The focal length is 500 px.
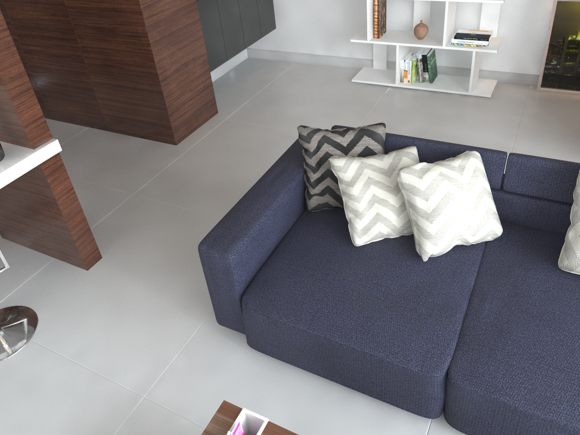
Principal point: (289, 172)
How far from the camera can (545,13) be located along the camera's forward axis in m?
3.66

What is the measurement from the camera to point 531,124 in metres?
3.49

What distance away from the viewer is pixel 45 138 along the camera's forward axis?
7.56 feet

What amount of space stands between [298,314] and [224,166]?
1.69 m

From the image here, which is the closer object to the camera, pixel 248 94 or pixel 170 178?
pixel 170 178

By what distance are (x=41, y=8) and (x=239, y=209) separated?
8.35ft

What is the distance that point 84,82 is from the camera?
3856 mm

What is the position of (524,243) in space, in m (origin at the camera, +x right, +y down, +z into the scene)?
(0.98, 0.30, 2.10)

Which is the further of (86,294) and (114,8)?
(114,8)

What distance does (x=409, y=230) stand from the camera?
2145 millimetres

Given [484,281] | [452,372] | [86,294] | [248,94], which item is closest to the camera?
[452,372]

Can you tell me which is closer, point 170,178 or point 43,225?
point 43,225

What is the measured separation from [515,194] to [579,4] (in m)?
2.15

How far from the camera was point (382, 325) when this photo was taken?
1.82 m

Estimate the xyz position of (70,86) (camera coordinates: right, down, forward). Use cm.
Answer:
(-174, -68, 396)

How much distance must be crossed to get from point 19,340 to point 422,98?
125 inches

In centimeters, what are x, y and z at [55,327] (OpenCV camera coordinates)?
(-111, 73, 237)

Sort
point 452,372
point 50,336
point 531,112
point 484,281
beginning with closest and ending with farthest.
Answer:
point 452,372, point 484,281, point 50,336, point 531,112

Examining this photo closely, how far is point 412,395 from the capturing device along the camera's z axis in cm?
176

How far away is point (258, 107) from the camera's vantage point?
163 inches

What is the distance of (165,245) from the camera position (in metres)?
2.79

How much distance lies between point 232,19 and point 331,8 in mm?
912

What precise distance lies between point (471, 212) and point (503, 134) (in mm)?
1613
